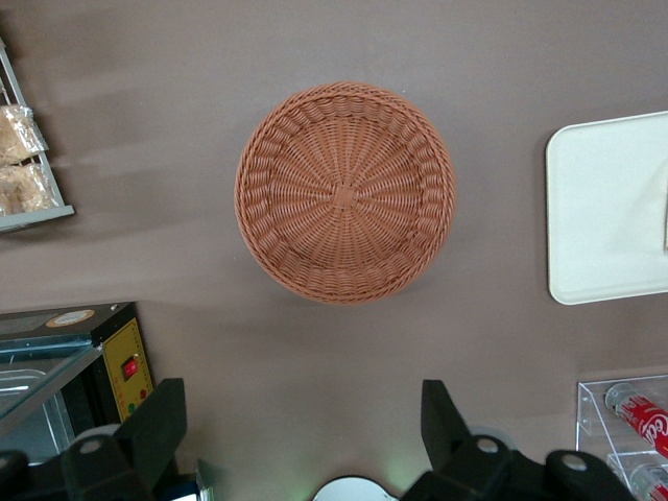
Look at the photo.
Input: Please report the distance between the lens and the point at (164, 280). (Unit: m) No need to be exact. Number only.
Output: 0.63
Input: The point at (252, 396) or the point at (127, 70), farther from camera?
Output: point at (252, 396)
Input: How far into the scene is the point at (167, 283), counting from the camera (m)? No need to be exact. Number only.
Output: 0.63
Input: What depth does the camera see the point at (577, 319) at (m)? No need to be exact. Number only.
Output: 0.63
Input: Depth reading at the point at (290, 145) (m)? No need to be exact. Number only.
Output: 0.56
Input: Quick one: depth of the point at (388, 192) (m)? No need to be exact. Number only.
Output: 0.57
Input: The point at (290, 145) from the point at (127, 70), distance (m)? No need to be exact. Number only.
Output: 0.25
Input: How far off is the point at (577, 319) from the point at (388, 192) (m)? No need to be exact. Number only.
Output: 0.36
